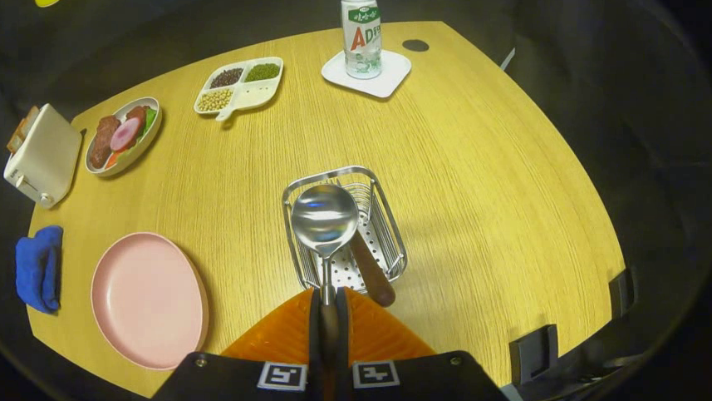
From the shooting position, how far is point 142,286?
246 millimetres

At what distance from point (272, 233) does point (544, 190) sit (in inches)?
13.51

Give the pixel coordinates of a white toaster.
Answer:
(41, 155)

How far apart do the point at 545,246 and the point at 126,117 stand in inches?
29.64

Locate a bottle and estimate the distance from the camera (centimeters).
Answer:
(361,28), 31.5 centimeters

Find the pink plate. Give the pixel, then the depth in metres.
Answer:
[149, 299], 0.240 metres

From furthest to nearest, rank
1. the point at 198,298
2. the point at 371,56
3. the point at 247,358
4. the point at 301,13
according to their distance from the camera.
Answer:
1. the point at 301,13
2. the point at 371,56
3. the point at 198,298
4. the point at 247,358

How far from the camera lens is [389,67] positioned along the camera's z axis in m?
0.411

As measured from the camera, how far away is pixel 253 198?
312 millimetres

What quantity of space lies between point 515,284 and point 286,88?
46.4 cm

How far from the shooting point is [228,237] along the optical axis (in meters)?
0.287

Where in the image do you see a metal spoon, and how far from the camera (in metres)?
(324, 215), 0.154 metres

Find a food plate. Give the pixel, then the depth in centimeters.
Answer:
[123, 134], 35.3 centimeters

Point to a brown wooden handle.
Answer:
(371, 275)

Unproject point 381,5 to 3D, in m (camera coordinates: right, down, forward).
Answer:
(0.074, -0.505, 0.466)

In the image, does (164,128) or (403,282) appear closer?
(403,282)

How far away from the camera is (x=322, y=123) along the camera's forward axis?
1.201 feet

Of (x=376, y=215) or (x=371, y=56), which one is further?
(x=371, y=56)

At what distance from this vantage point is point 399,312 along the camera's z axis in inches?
9.48

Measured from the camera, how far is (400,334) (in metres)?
0.099

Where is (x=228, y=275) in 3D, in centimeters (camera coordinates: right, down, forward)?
(-13.7, 9.7, 26.4)

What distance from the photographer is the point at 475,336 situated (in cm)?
22.1

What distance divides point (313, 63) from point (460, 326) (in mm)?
520
